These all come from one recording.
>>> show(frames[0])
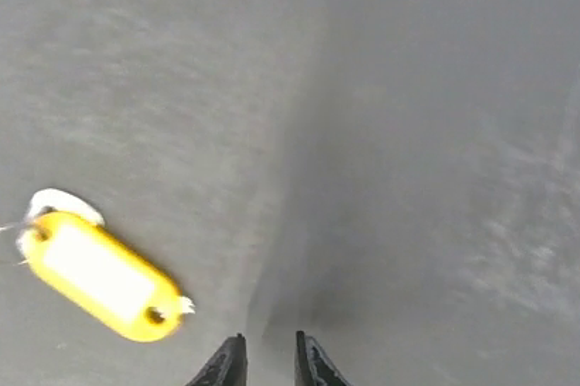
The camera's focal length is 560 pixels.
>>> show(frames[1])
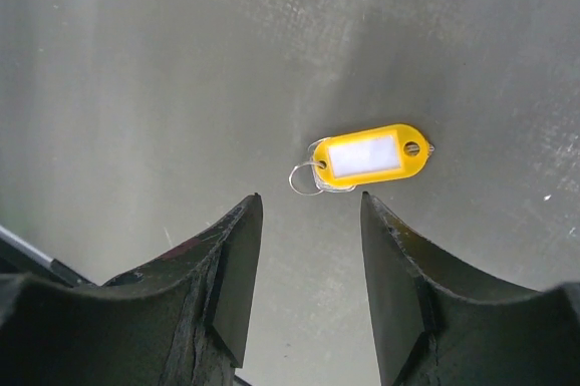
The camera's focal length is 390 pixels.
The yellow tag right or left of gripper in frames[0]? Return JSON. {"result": "left"}
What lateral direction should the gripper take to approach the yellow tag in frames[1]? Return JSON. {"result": "right"}
